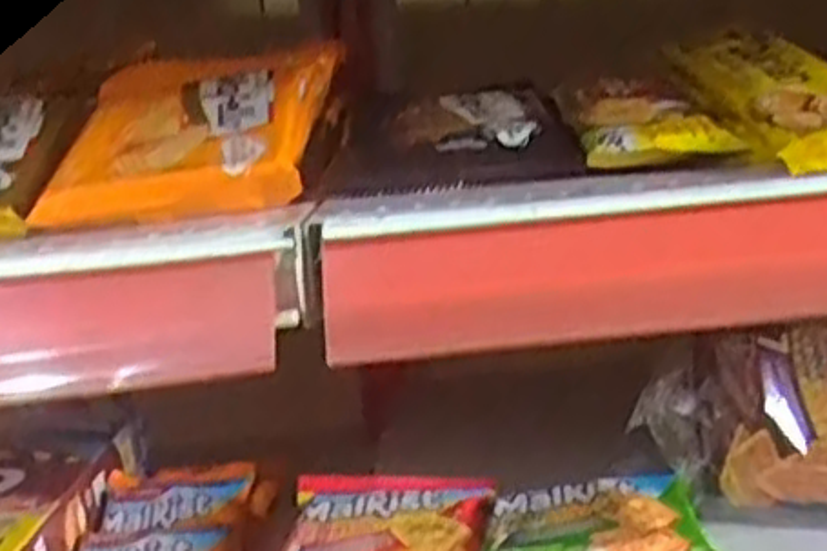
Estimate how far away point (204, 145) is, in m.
0.45
